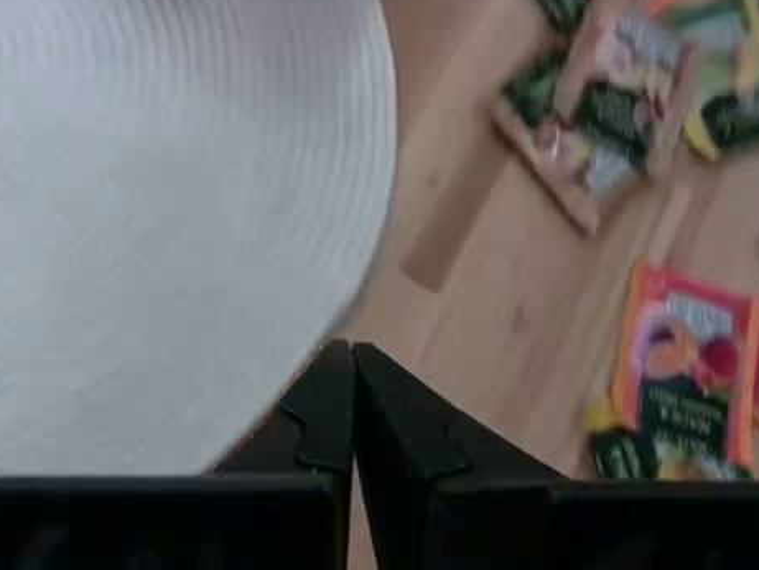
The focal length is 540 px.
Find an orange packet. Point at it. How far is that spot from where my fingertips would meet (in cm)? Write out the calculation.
Where the fingertips would meet: at (359, 371), depth ≈ 11.0 cm
Orange packet: at (692, 323), depth ≈ 24.0 cm
Ahead = object depth - fingertip depth = 24.0 - 11.0 = 13.0 cm
Right of the fingertips ≈ 16.4 cm
Down from the fingertips ≈ 0.2 cm
Total distance = √(ahead² + right² + down²) = √(13.0² + 16.4² + 0.2²) = 20.9 cm
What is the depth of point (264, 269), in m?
0.208
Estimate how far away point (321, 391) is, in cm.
8.1
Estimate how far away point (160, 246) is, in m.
0.201
